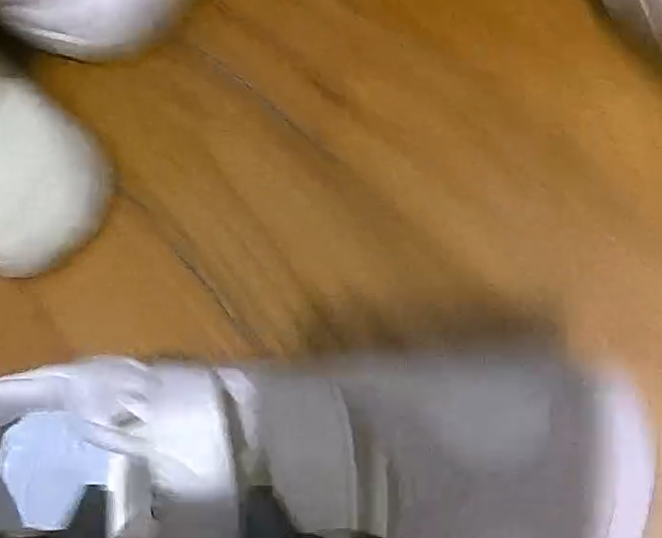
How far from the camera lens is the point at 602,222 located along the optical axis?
26.1cm

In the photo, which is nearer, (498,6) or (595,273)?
(595,273)

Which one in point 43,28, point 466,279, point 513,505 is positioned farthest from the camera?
point 43,28

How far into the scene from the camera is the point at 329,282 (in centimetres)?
28.2

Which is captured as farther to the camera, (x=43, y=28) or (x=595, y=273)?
(x=43, y=28)

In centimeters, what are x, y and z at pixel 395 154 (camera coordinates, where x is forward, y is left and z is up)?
(29.4, -2.8, 4.8)

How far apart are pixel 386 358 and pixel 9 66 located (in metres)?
0.26

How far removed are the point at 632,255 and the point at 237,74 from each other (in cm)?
19.7

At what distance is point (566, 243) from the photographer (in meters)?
0.26

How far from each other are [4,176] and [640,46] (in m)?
0.30

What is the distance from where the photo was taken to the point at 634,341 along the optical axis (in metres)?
0.24

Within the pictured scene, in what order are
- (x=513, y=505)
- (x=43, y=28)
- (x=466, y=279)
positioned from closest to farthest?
(x=513, y=505)
(x=466, y=279)
(x=43, y=28)

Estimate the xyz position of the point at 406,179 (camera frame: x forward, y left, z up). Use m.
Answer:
(0.289, -0.032, 0.036)

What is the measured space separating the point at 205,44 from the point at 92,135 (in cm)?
7.5

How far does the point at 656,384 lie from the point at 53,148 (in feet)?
0.91

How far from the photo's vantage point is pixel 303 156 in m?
0.30

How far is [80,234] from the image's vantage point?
31.4cm

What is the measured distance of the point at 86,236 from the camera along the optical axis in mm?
318

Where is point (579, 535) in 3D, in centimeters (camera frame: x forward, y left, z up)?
(21.8, -8.8, -8.6)

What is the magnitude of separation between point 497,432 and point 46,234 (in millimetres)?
213

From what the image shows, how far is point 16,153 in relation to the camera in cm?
31.8

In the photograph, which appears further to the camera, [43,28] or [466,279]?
[43,28]

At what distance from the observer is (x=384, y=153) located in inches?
11.63
